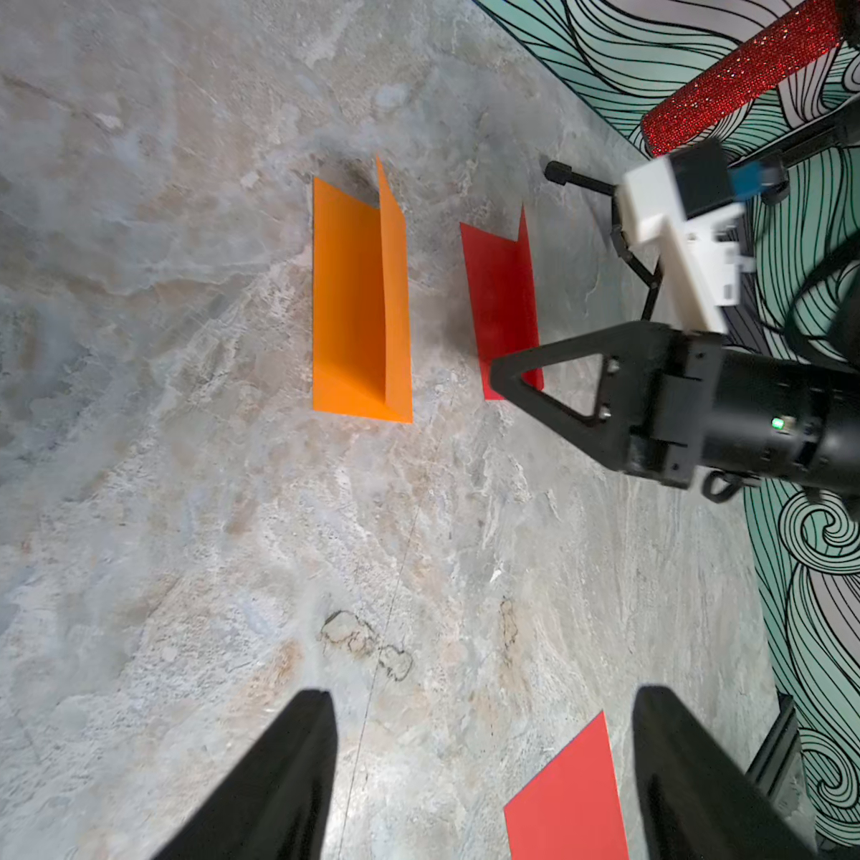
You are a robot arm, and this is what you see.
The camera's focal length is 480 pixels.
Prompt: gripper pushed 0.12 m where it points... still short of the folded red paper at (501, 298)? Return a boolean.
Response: True

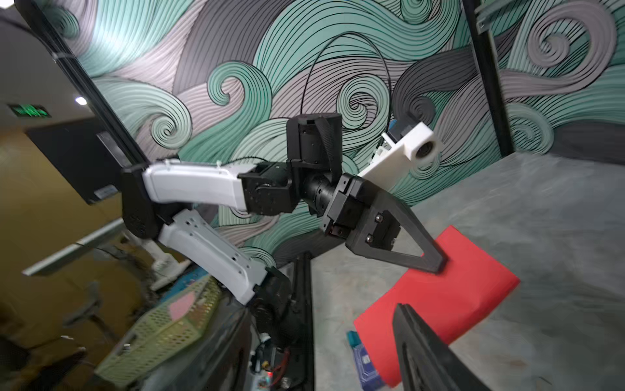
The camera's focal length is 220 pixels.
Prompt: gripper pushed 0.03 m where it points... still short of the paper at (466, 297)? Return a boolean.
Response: True

